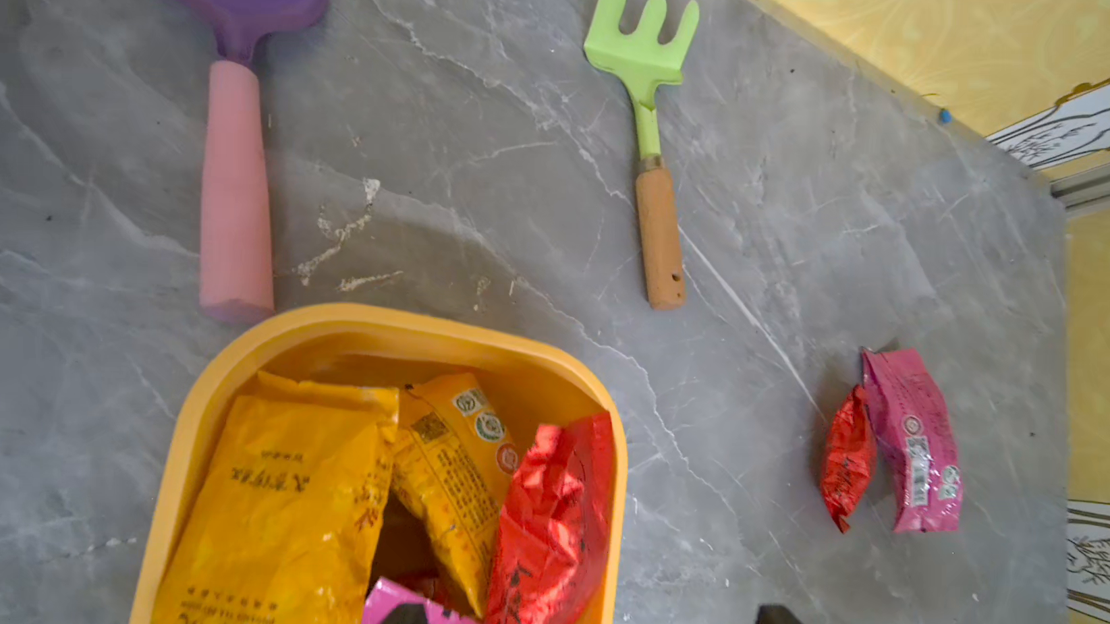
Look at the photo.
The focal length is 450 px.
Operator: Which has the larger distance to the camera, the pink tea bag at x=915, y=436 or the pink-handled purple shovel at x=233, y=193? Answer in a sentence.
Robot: Between the pink tea bag at x=915, y=436 and the pink-handled purple shovel at x=233, y=193, the one lying at greater depth is the pink tea bag.
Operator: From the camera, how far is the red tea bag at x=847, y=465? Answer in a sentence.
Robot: From the viewpoint of this photo, the red tea bag at x=847, y=465 is 31.5 cm away.
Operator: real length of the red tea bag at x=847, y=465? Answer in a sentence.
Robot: In real life, the red tea bag at x=847, y=465 is about 9.4 cm long.
